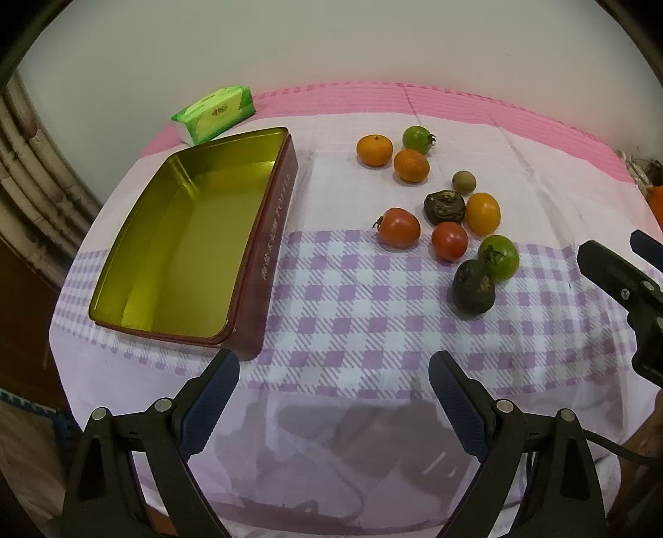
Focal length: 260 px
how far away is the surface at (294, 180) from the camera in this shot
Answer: 26.4 cm
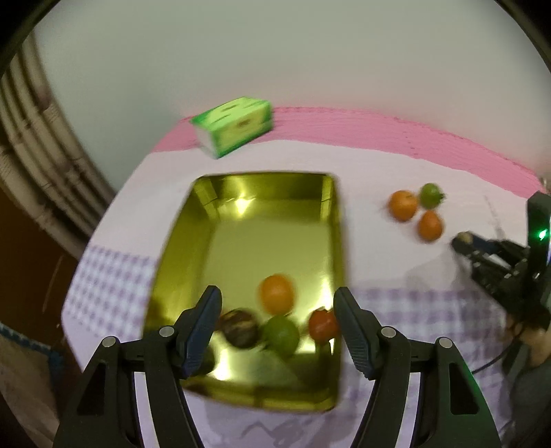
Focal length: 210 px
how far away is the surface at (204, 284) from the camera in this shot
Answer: 22.3 cm
